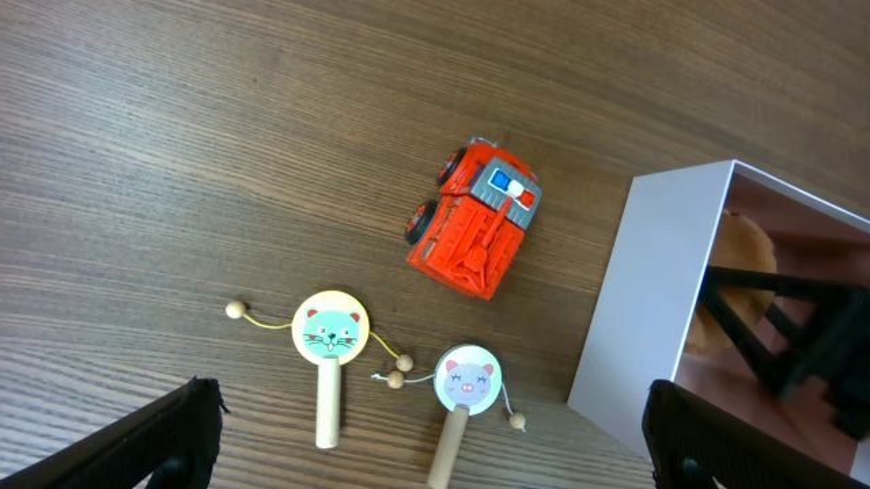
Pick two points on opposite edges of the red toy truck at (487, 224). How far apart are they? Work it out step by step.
Physical span ≈ 5.5 cm
Edge pixels: (442, 198), (520, 243)
Span in the image = sqrt((520 - 442)^2 + (243 - 198)^2) = 90 px
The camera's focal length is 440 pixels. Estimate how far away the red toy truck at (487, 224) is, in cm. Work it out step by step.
Depth = focal length * physical span / span in the image = 440 * 5.5 / 90 = 26.9 cm
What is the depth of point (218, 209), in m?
0.282
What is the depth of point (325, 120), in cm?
29.7
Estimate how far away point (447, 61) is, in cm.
31.7
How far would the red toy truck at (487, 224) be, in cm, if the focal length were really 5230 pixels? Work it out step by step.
Depth = focal length * physical span / span in the image = 5230 * 5.5 / 90 = 319.6 cm
